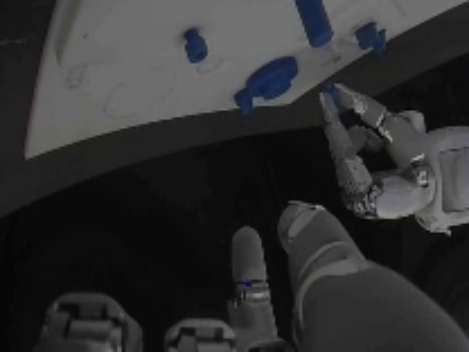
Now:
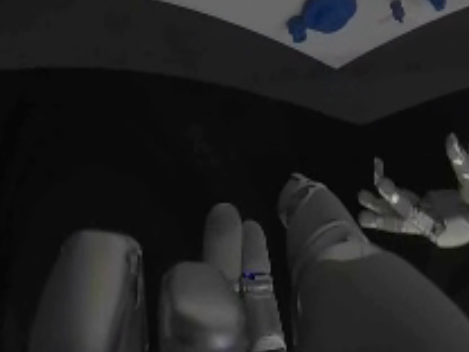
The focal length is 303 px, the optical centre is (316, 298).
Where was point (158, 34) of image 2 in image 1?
[115, 148]
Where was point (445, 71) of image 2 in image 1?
[396, 70]
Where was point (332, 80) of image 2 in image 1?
[287, 111]
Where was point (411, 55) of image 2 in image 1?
[360, 72]
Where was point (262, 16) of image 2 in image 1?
[209, 102]
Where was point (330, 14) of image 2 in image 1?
[273, 84]
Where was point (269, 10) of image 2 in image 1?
[214, 96]
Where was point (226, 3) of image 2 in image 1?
[173, 107]
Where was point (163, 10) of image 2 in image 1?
[115, 134]
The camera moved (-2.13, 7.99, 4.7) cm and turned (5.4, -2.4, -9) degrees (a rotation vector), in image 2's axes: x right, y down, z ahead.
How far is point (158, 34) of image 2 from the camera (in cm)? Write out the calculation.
In image 1: (115, 148)
Lens distortion: too large to triangulate
Depth ≈ 23.5 cm
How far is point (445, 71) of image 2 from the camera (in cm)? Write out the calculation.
In image 1: (396, 70)
Lens distortion: too large to triangulate
Depth ≈ 52.0 cm
